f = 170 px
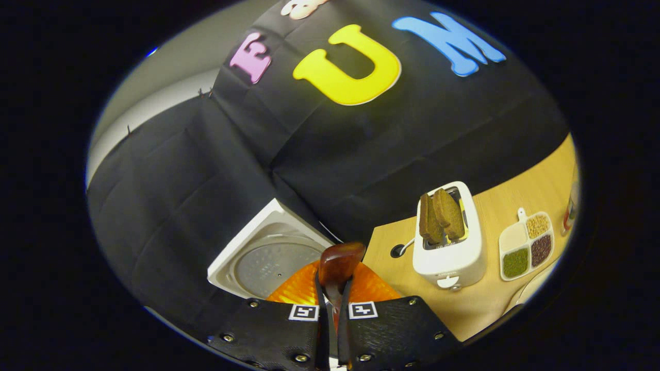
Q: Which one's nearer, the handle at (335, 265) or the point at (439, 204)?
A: The handle at (335, 265)
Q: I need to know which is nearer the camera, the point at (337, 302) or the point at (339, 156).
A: The point at (337, 302)
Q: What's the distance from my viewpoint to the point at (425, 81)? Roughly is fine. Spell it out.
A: Three hundred fourteen millimetres
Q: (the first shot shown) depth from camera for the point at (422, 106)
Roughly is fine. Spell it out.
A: Three hundred sixty-eight millimetres
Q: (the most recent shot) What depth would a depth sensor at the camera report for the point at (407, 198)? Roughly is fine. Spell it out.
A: Five hundred sixty-three millimetres
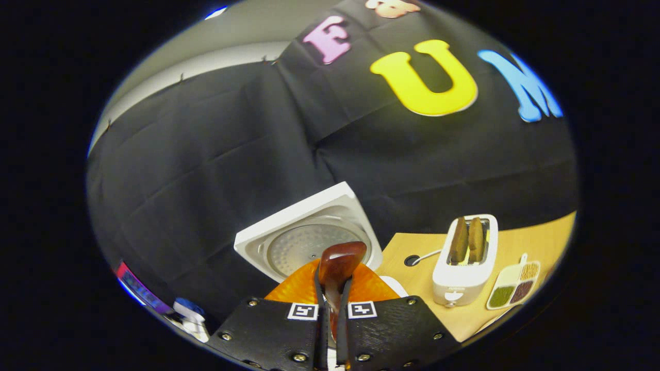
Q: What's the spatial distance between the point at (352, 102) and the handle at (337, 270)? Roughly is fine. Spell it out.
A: Six hundred fourteen millimetres
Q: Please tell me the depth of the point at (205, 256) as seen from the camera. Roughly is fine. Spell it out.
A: Five hundred sixty-one millimetres
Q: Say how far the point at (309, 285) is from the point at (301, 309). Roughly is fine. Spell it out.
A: Thirty-three millimetres
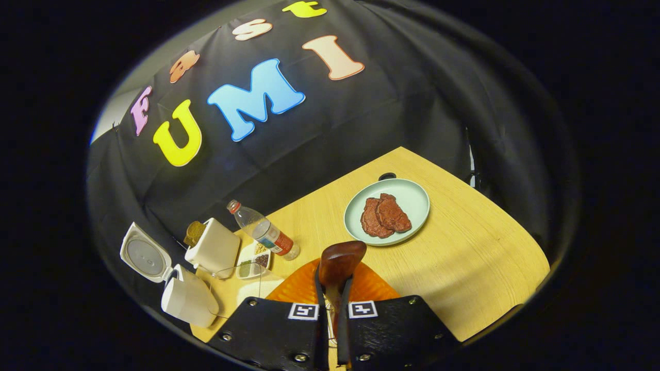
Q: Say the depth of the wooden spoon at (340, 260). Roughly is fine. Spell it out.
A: Ninety-two millimetres
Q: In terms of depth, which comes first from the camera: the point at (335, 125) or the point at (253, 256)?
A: The point at (253, 256)
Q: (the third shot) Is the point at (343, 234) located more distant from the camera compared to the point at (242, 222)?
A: Yes
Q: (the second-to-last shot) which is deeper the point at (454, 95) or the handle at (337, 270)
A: The point at (454, 95)
